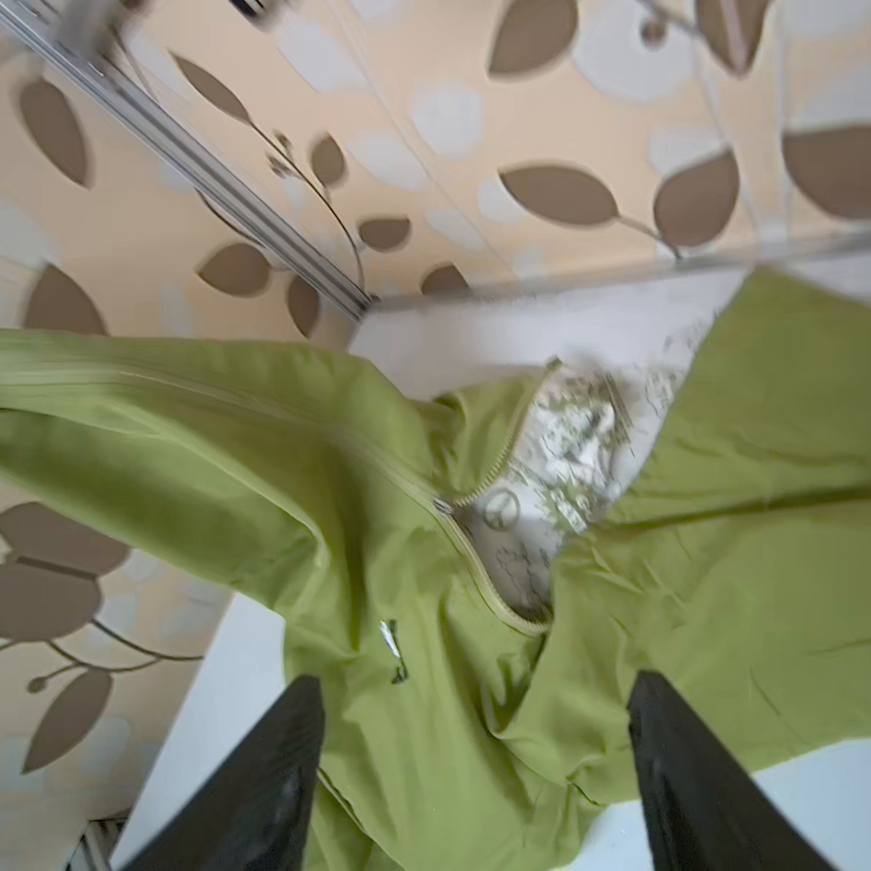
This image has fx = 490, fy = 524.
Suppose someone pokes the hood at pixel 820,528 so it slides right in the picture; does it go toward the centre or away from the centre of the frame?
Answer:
away from the centre
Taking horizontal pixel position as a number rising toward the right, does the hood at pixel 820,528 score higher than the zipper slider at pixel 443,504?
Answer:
yes
